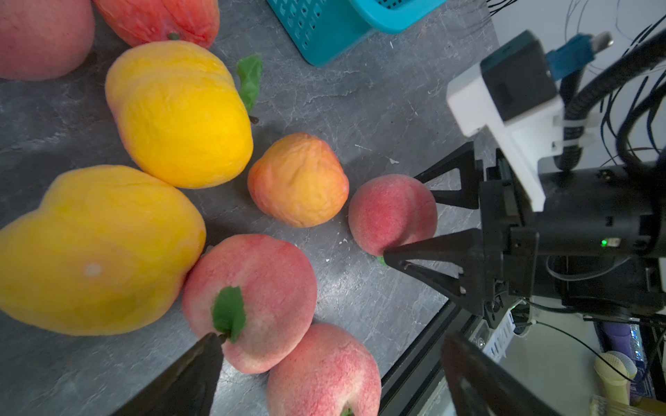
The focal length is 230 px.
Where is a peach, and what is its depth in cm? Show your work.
Location: (255, 263)
Endpoints: (204, 256), (301, 337)
Size in the image = sqrt((301 - 204)**2 + (337 - 256)**2) = 126 px
Physical size ~ 7.0 cm
Distance = focal length * physical size / size in the image = 230 * 7.0 / 126 = 12.8 cm
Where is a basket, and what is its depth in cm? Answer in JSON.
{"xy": [327, 26], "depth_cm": 18.3}
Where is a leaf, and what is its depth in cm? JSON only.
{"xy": [250, 67], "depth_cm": 15.2}
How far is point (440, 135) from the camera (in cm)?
34.2
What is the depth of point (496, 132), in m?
0.14
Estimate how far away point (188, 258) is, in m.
0.12
